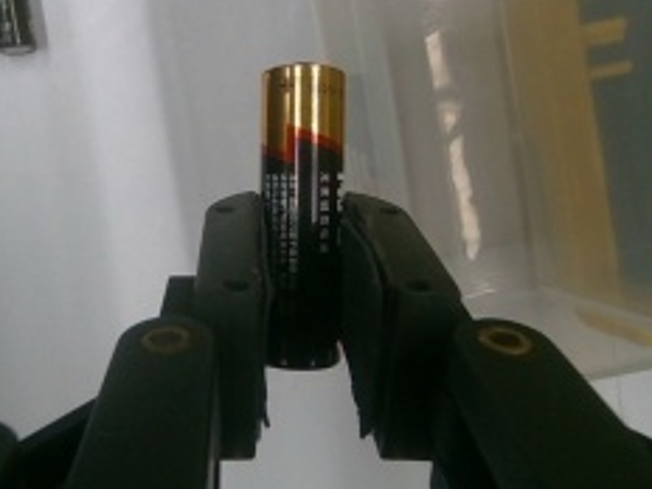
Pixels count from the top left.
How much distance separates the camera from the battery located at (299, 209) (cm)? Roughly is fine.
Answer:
Maybe 10 centimetres.
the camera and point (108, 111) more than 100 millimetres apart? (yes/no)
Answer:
Yes
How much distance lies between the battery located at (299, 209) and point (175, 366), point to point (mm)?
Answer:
It's about 43 millimetres.
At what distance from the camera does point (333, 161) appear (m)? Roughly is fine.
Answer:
The depth is 0.10 metres.
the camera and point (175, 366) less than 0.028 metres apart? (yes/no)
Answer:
No
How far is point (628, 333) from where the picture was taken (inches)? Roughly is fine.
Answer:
Looks like 9 inches.
